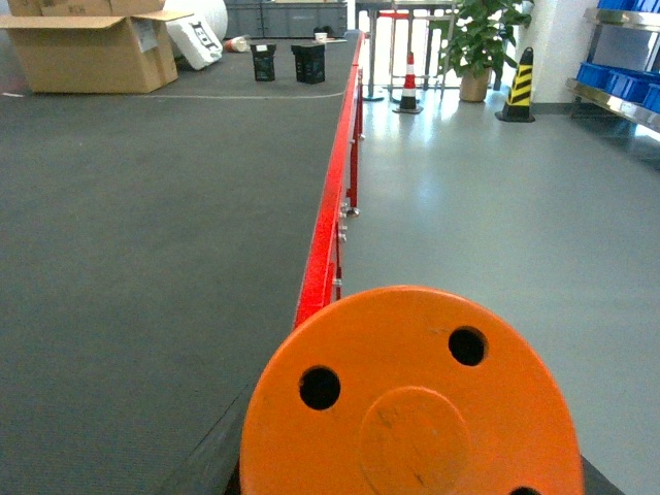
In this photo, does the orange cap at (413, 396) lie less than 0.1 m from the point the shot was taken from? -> yes
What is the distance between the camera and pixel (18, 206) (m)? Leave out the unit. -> 0.749
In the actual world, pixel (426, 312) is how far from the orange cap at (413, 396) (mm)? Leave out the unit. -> 15
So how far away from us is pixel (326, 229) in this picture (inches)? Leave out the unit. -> 26.2
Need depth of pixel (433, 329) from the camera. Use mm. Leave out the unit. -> 71
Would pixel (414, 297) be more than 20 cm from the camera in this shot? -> no
